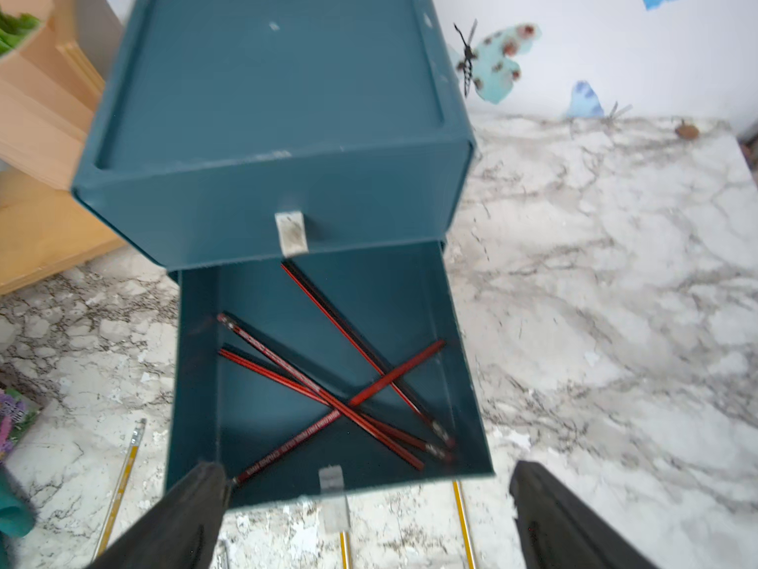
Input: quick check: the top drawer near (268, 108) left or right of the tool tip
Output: left
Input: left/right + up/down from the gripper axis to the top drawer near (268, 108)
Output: left: 0.046 m / up: 0.092 m
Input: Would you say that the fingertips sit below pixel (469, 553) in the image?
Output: no
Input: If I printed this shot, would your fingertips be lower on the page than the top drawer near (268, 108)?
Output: yes
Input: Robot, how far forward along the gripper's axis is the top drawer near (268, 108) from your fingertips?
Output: 0.122 m
